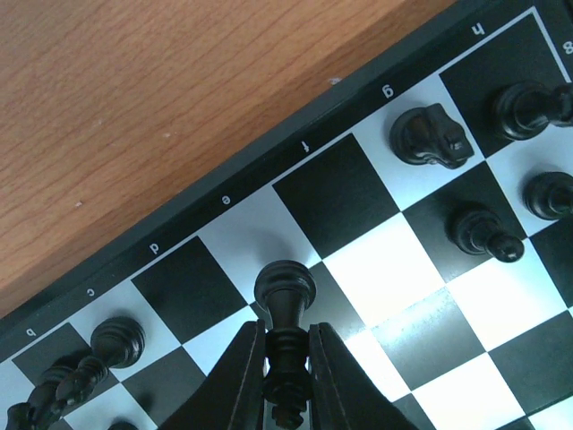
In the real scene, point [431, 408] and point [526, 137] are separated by 10.3 cm, point to point.
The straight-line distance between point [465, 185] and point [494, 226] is 1.6 cm.
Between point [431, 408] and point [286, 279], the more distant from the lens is point [431, 408].
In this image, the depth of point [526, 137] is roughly 10.6 cm.
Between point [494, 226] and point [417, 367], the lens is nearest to point [494, 226].
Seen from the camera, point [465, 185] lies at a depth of 11.5 cm.
